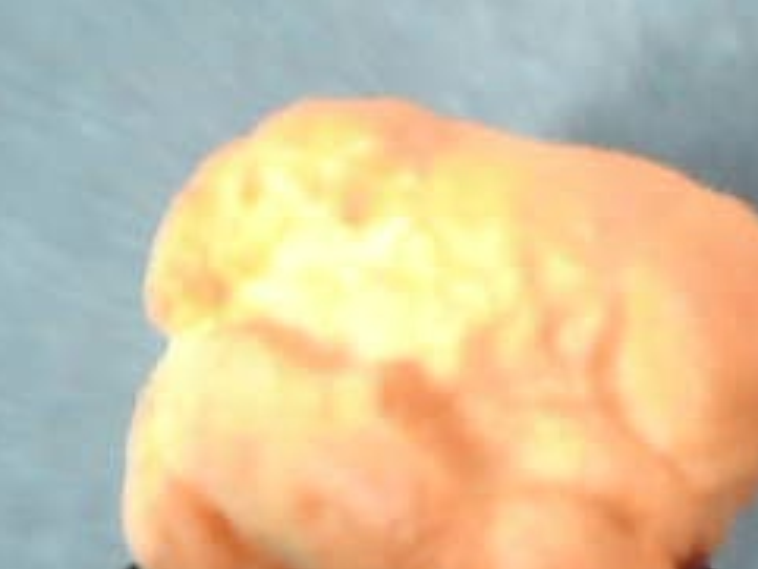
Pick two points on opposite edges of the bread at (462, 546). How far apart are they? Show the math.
Physical size ≈ 4.0 cm
Opposite edges: (130, 546), (715, 546)
Size in the image = 715 - 130 = 585 px
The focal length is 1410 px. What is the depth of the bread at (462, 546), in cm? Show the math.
Distance from the camera = focal length · physical size / size in the image = 1410 · 4.0 / 585 = 9.6 cm
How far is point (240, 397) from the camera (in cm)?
9.2
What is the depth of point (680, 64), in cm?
19.7
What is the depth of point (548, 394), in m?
0.09
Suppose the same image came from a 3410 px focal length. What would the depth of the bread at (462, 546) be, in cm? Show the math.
Distance from the camera = focal length · physical size / size in the image = 3410 · 4.0 / 585 = 23.3 cm
